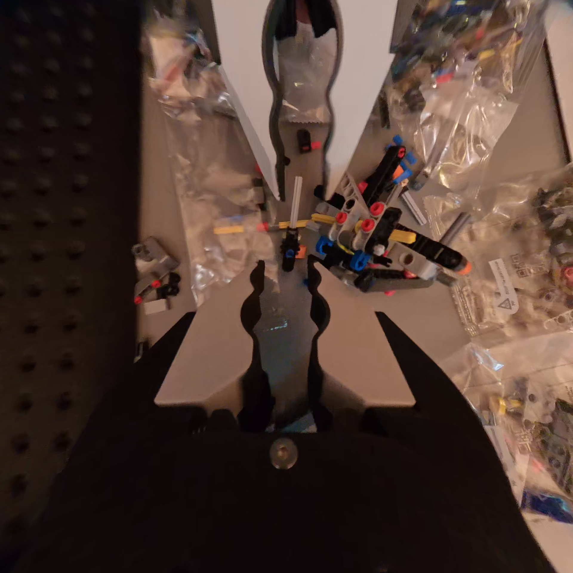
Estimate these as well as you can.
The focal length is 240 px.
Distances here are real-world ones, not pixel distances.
Query: Quick check: how far is pixel <98, 135> from pixel <268, 129>?
Result: 12.8 cm
Query: Are the camera and pixel <71, 81> separated by more than 30 cm? Yes or no?
Result: no
Query: Checking: how far is pixel <98, 135> from my camera right now?
Result: 16.0 cm
Query: Measure the straight-line distance from pixel <372, 186> to pixel <71, 81>.
Result: 21.5 cm
